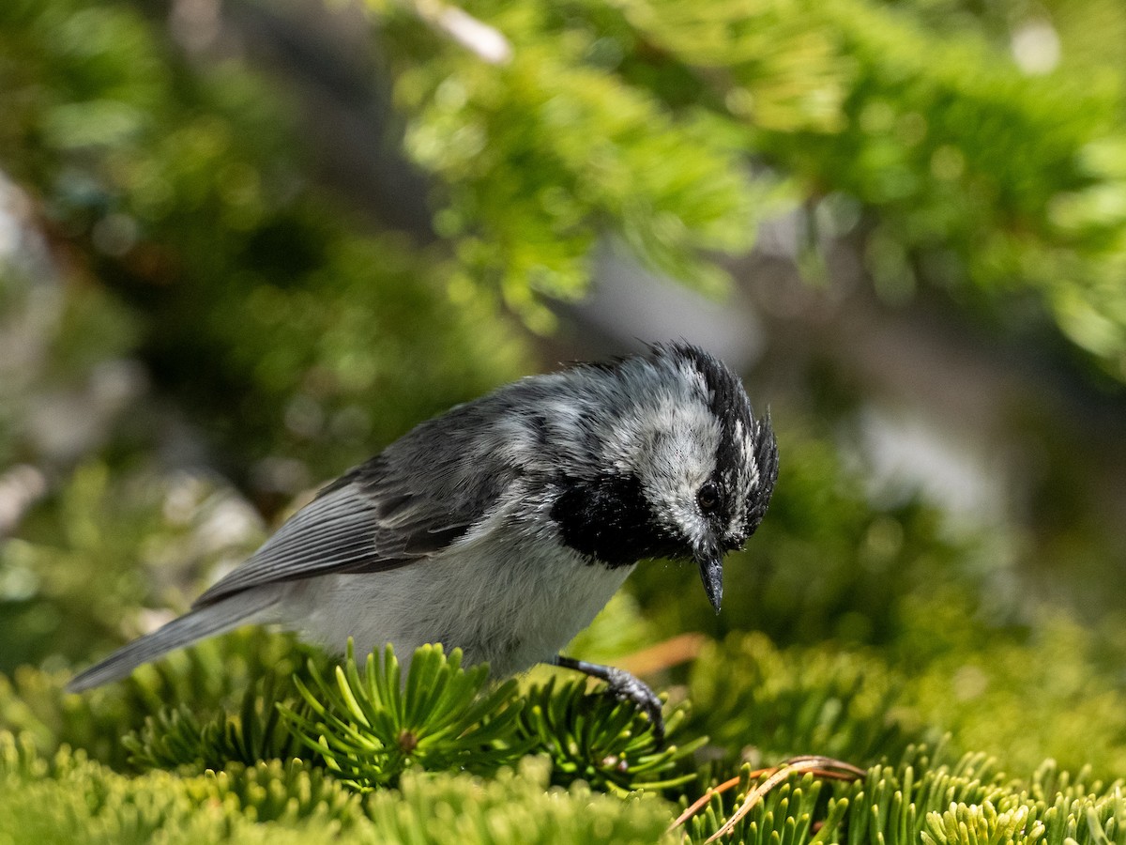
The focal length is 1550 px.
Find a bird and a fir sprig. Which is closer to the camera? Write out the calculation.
Bird: pixel (507, 522), depth ~ 25.4 cm
Fir sprig: pixel (407, 716), depth ~ 20.5 cm
Comparison: 20.5 < 25.4
Closer: fir sprig
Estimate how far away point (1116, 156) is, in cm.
27.8
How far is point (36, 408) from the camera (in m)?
0.321
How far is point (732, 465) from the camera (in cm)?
25.4
